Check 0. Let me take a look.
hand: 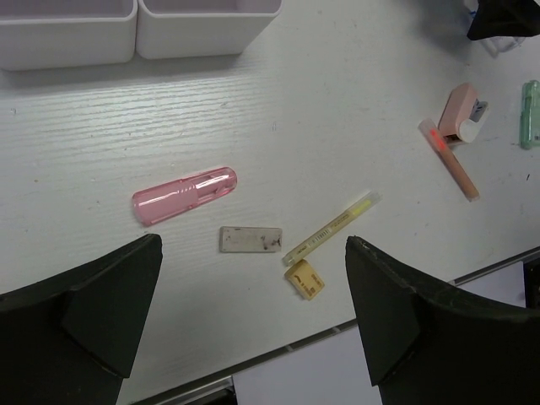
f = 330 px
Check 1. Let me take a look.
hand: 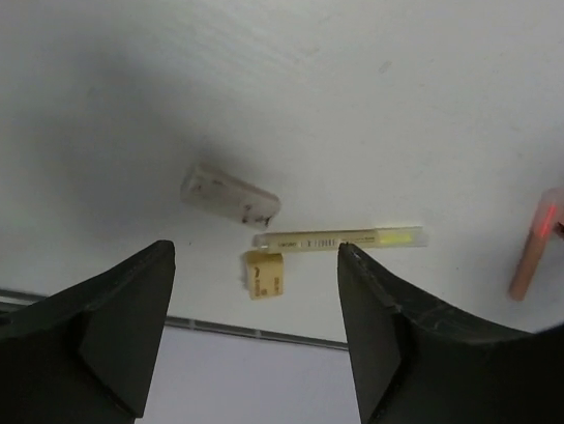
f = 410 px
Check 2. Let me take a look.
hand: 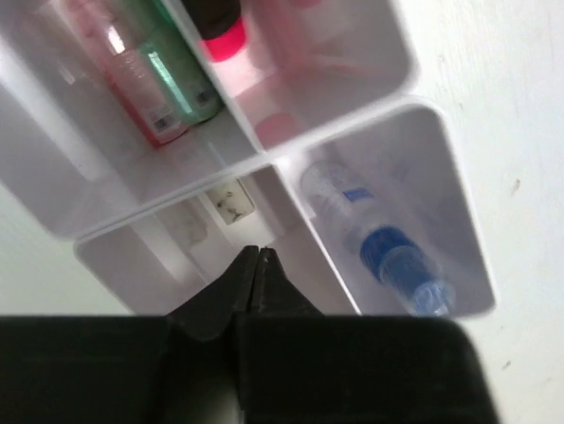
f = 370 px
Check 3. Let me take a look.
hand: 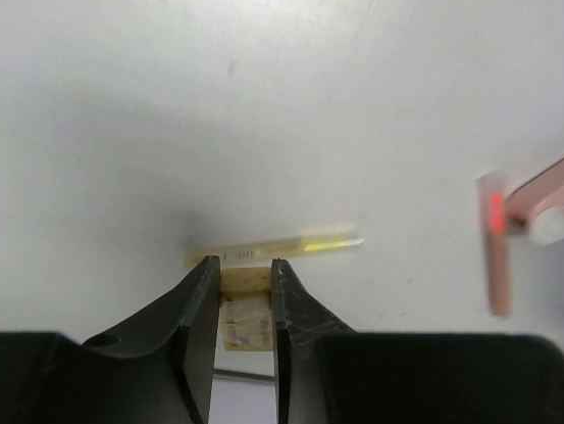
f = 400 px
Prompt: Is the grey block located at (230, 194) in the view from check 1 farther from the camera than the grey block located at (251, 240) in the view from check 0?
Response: No

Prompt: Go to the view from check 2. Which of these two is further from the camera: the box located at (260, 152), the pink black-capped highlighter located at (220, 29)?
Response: pink black-capped highlighter

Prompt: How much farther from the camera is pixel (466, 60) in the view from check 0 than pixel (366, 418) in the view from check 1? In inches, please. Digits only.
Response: 10.9

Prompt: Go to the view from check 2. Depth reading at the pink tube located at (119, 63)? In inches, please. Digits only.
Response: 7.3

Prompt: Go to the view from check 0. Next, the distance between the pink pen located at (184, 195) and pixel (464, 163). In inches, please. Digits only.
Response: 13.0

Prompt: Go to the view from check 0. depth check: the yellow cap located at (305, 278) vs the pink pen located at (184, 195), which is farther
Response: yellow cap

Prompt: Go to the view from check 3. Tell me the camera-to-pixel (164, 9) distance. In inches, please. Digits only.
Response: 7.9

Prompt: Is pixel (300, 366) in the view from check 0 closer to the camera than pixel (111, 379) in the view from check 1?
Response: No

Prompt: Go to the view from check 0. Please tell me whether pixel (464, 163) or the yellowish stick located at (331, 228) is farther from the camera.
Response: pixel (464, 163)

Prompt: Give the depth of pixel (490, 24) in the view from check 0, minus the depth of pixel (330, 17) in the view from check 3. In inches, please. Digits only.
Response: 5.0

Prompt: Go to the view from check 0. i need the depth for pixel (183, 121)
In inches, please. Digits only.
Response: 10.6

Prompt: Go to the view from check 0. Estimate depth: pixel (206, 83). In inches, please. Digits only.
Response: 10.9

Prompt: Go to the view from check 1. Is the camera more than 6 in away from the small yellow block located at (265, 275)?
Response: Yes

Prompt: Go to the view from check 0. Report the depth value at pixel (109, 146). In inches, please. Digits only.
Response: 9.9

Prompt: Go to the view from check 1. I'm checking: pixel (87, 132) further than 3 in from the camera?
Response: Yes

